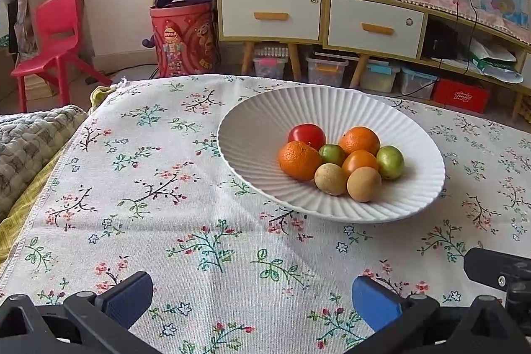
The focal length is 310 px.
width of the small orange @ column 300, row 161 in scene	1.3 inches
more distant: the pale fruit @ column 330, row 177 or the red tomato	the red tomato
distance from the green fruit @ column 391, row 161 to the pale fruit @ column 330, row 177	2.4 inches
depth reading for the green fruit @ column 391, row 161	9.8 inches
